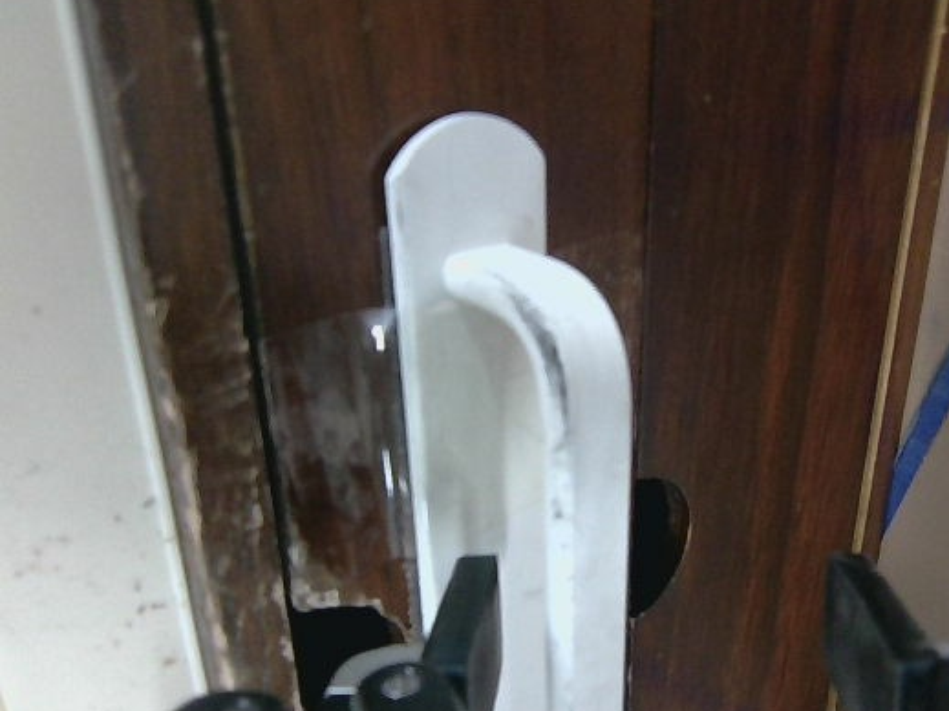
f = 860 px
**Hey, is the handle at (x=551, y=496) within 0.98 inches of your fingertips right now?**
Nope

